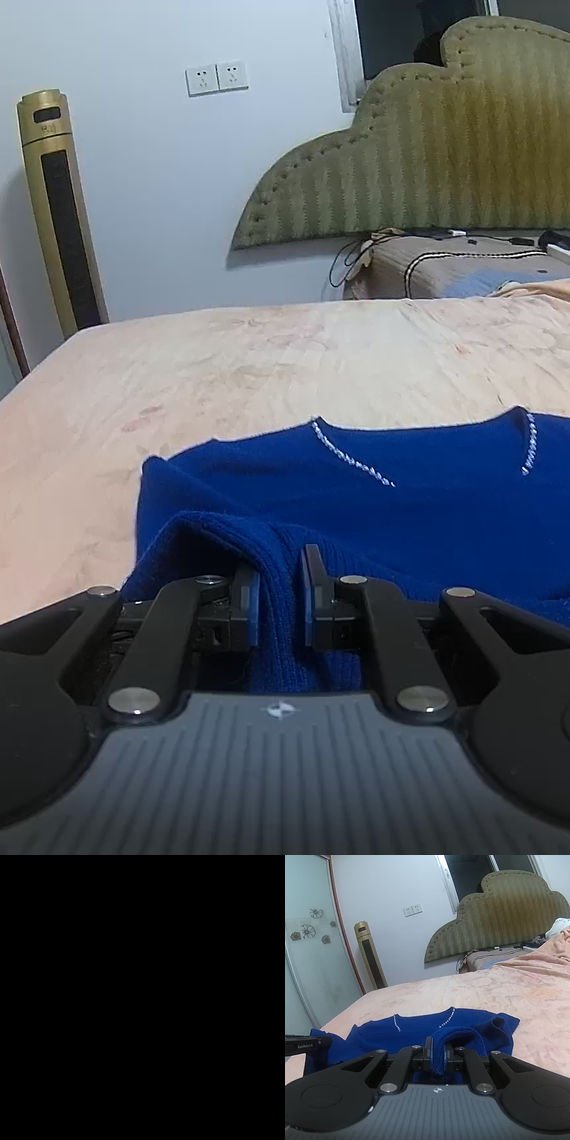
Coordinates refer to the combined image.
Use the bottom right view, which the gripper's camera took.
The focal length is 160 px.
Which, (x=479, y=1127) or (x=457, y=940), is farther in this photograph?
(x=457, y=940)

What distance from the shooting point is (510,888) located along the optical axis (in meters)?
1.18

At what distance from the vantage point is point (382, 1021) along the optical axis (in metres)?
0.51

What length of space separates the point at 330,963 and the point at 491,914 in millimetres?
1526

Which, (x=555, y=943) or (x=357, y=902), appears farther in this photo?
(x=357, y=902)

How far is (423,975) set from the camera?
1.62 metres

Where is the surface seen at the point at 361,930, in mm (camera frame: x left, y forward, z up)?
(575, 1255, 576)

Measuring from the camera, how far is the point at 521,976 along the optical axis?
1.742 feet

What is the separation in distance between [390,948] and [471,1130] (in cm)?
164.8

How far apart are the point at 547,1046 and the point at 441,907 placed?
149.3cm

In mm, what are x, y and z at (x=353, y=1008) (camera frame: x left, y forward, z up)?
(366, 756, -50)

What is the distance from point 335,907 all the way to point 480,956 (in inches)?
61.00

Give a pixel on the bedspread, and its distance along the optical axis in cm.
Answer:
[526,997], 39.3 cm

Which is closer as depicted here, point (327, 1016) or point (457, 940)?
point (327, 1016)

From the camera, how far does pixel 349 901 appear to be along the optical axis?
138.6 centimetres

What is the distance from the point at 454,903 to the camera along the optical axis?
136.5 cm

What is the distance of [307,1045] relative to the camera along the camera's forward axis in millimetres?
182

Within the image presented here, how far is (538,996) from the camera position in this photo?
0.37 metres
